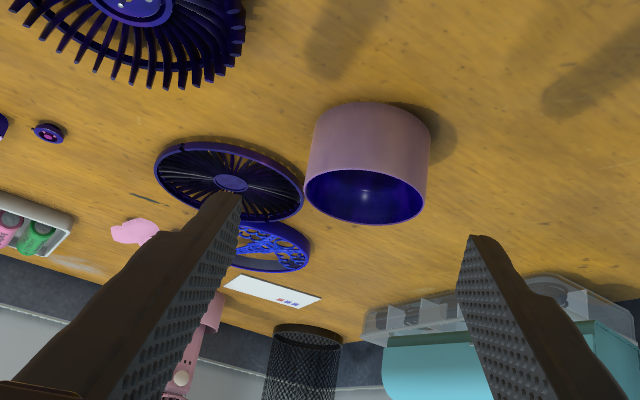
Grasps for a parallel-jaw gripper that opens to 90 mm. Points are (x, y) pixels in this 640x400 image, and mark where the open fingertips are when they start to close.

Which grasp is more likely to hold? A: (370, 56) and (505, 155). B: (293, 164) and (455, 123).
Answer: B

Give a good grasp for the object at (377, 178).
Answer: [[290, 139], [452, 160]]

